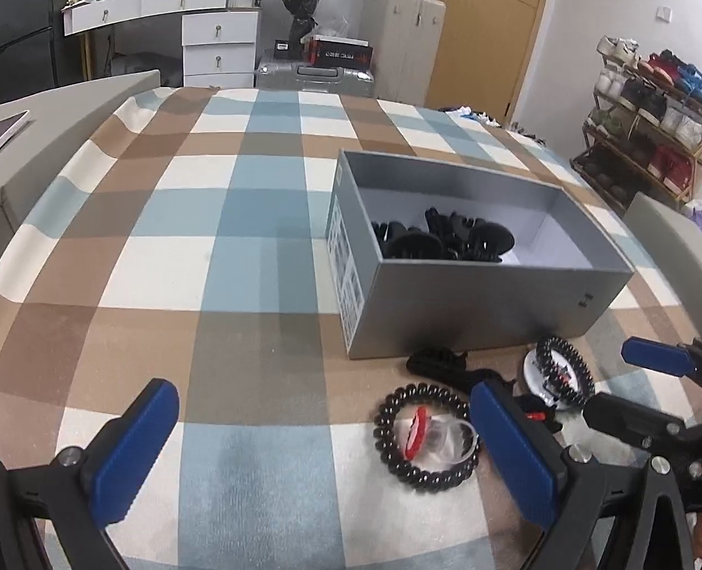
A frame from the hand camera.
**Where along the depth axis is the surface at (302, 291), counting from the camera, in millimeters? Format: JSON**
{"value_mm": 192}

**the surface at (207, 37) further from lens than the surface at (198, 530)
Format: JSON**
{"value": true}

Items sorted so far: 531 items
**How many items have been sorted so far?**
So far, 531 items have been sorted.

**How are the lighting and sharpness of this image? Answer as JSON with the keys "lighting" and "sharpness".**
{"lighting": "bright enough to see the scene clearly", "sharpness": "fairly clear, with slightly soft detail"}

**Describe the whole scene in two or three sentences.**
A surface covered with a brown, blue and white checked cloth fills most of the view, with an open grey box of black items on it and black coiled bands and other small things in front. Gripper fingers with blue pads reach in from the bottom and right edges. In the background are white drawers, a grey suitcase, a wooden door and a rack full of shoes.

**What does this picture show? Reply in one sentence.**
A gripper with blue pads reaches over a checked cloth where a grey open box holds black hair-clip-like items and a few more small accessories lie beside it.

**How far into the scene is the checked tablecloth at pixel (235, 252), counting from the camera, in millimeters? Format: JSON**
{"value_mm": 205}

